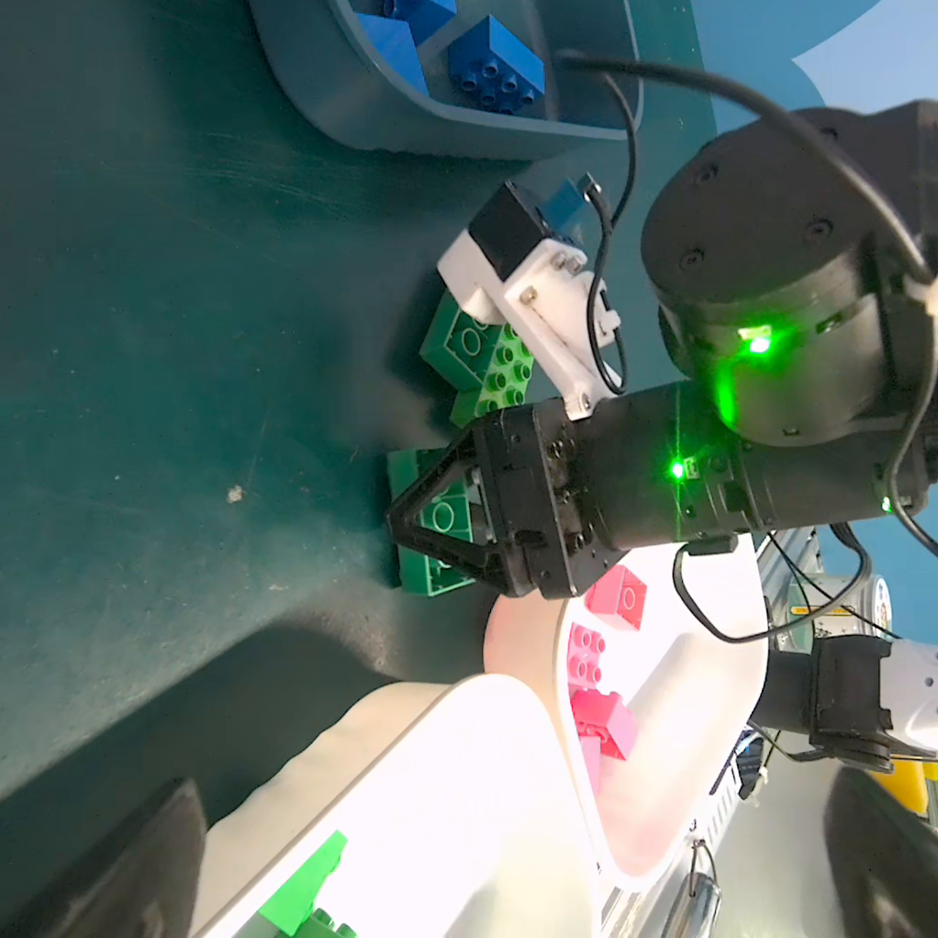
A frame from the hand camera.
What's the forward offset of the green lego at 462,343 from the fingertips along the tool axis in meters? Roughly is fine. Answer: 0.23 meters in the pointing direction.
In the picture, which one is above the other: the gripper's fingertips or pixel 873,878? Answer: In the picture, the gripper's fingertips are above pixel 873,878.
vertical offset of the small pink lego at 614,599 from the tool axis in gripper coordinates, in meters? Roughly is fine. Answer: The up/down move of the end effector in its own frame that lines it up with the small pink lego at 614,599 is 0.18 meters down.
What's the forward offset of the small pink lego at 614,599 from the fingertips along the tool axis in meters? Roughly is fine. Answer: 0.24 meters in the pointing direction.
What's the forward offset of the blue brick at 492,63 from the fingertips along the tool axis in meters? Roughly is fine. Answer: 0.31 meters in the pointing direction.
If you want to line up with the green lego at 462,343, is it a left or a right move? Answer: Looks like left.
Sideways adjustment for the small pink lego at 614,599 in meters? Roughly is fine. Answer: For the small pink lego at 614,599: 0.06 meters right.
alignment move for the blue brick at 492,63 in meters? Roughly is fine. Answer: Correction is 0.01 meters left and 0.10 meters up.
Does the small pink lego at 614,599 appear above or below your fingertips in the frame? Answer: The small pink lego at 614,599 appears above the fingertips in the frame.
